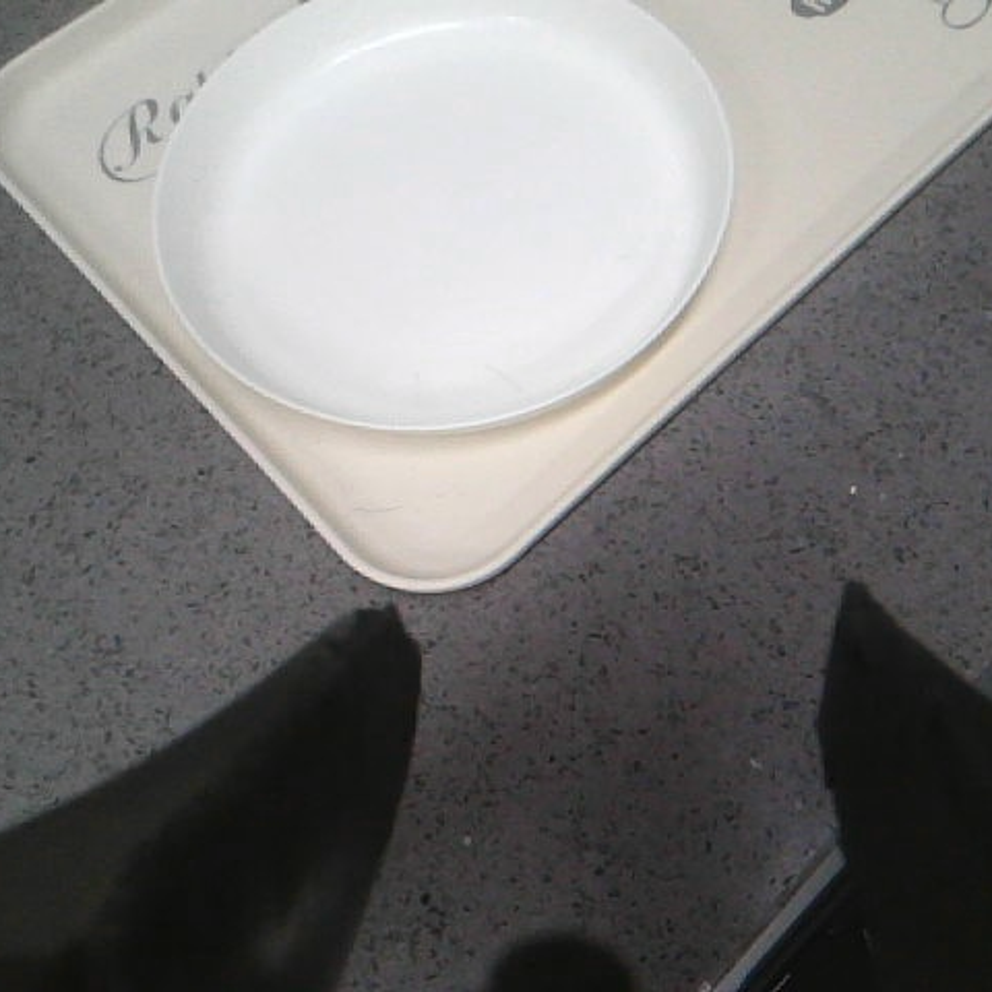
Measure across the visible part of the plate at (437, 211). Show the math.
Real size ≈ 18.1 cm
Opposite edges: (156, 215), (726, 215)
Size in pixels = 726 − 156 = 570 px
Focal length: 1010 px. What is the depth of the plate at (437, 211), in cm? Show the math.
Depth = focal length × real size / size in pixels = 1010 × 18.1 / 570 = 32.1 cm
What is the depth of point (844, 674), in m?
0.112
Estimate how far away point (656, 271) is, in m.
0.323
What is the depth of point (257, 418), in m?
0.309
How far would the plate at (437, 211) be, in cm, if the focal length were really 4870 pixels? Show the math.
Depth = focal length × real size / size in pixels = 4870 × 18.1 / 570 = 154.6 cm
